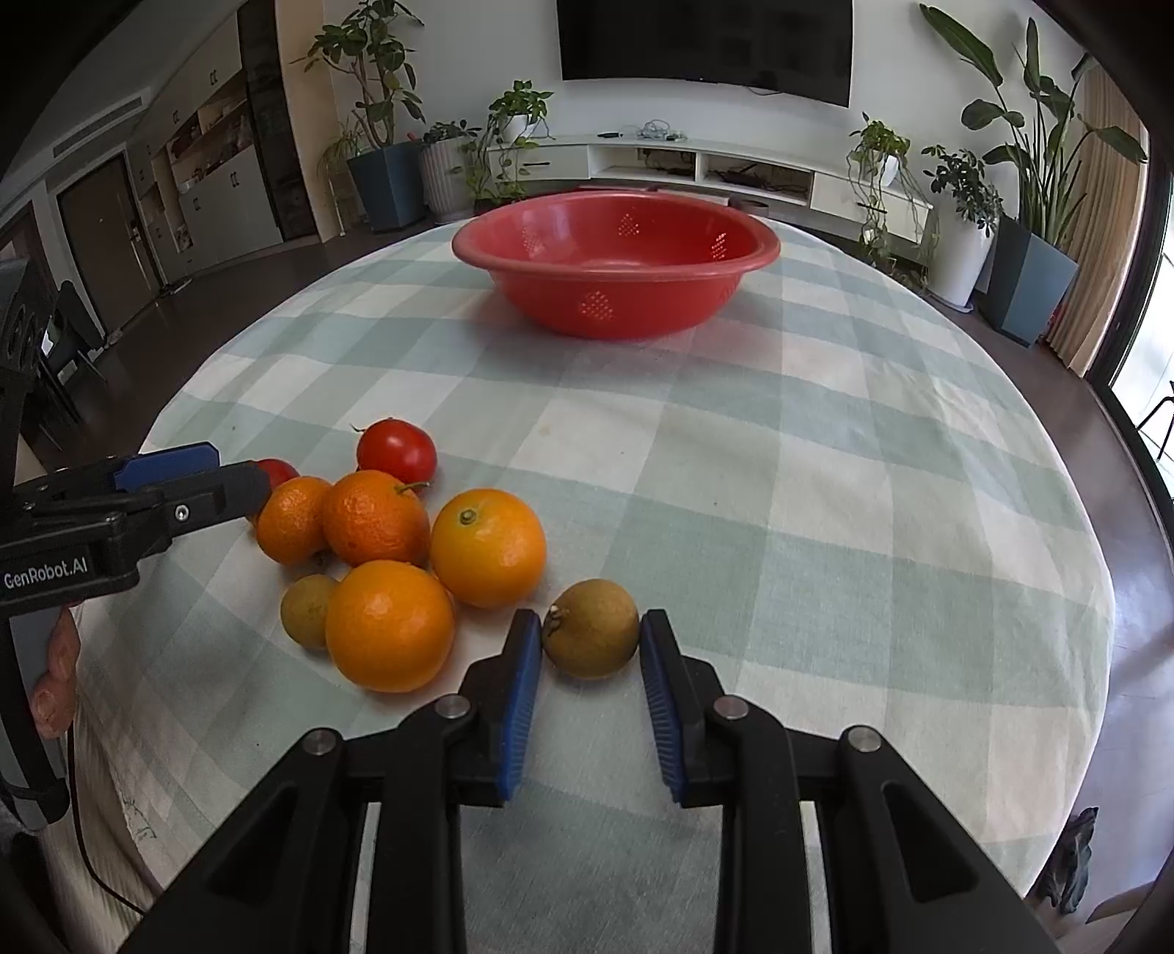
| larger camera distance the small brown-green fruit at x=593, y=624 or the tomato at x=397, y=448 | tomato |
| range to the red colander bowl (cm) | 19 |
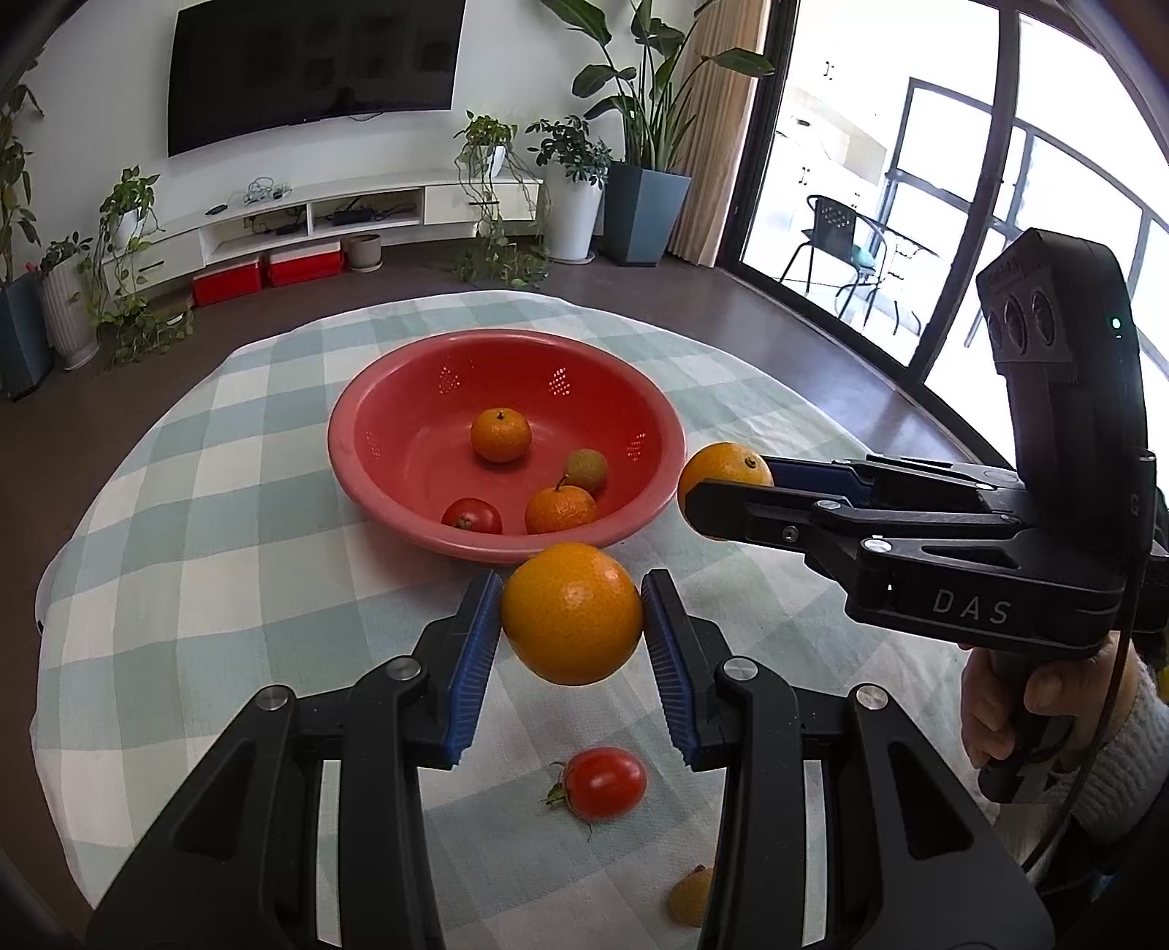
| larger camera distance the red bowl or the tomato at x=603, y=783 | red bowl |
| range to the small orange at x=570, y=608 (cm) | 10 |
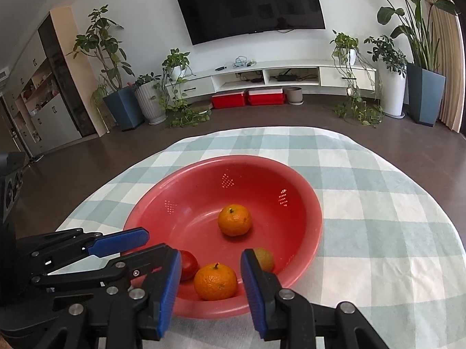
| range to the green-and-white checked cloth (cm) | 18 |
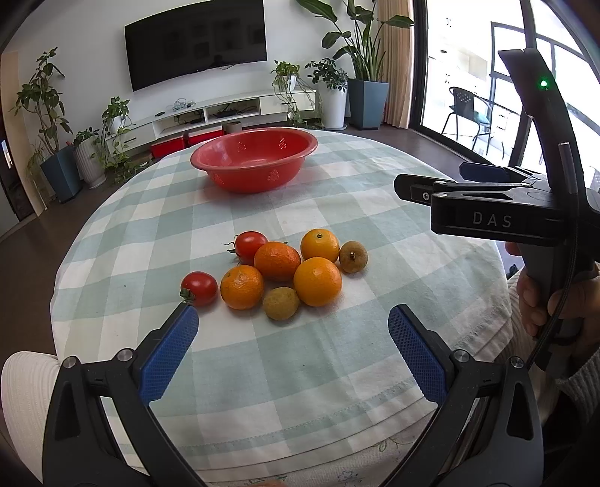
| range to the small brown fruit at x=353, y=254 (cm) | 20 |
